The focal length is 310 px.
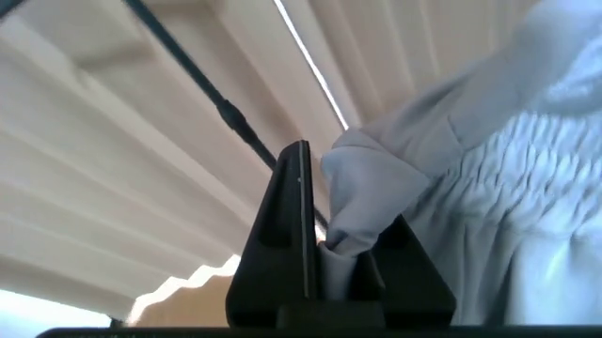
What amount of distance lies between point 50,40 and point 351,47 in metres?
0.621

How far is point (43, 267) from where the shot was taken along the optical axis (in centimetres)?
102.0

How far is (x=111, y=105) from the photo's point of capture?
0.725 meters

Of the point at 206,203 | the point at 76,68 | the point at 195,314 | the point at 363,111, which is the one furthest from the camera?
the point at 195,314

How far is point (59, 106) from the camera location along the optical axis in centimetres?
71.2

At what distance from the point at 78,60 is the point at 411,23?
0.728m

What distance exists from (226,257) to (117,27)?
1009 mm

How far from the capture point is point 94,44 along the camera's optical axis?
0.627 m

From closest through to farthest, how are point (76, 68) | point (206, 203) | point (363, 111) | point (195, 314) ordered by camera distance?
point (76, 68)
point (363, 111)
point (206, 203)
point (195, 314)

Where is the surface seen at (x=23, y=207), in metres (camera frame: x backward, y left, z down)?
(-0.866, 0.772, 0.110)

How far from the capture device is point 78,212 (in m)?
0.944

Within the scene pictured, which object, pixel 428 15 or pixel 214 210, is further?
pixel 214 210

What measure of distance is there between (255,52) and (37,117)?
1.762 ft

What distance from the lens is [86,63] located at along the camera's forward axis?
2.114ft

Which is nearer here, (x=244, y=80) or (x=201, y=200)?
(x=244, y=80)

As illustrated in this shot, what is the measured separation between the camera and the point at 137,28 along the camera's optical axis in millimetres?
633

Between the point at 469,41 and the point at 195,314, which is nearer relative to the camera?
the point at 469,41

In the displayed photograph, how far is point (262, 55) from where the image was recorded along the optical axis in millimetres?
709

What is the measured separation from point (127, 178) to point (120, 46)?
41.2cm

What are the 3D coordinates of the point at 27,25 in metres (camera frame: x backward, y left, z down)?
(-0.576, 0.502, -0.270)

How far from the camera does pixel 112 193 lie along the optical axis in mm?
938

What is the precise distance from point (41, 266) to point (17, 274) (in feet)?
0.271

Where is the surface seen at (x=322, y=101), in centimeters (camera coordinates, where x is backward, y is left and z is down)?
(-79.1, -7.0, -17.3)
